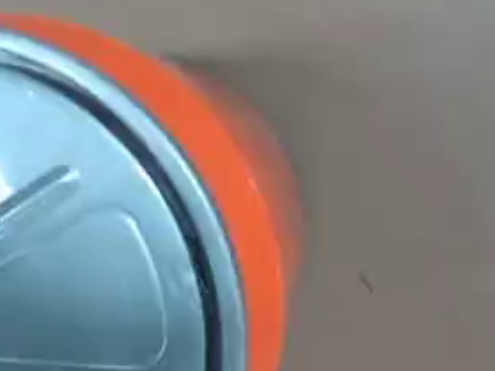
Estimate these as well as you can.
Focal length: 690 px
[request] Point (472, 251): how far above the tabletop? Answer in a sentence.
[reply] It's 0.0 cm up.
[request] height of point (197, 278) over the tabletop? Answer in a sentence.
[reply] Its height is 21.1 cm.
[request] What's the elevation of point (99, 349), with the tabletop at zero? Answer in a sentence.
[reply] It's 21.2 cm up.
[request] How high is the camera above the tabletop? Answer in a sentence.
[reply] The camera is at 36.7 cm.
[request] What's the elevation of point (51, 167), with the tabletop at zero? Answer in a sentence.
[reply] Its height is 21.2 cm.
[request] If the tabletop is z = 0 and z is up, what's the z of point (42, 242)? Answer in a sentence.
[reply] It's 21.2 cm up.
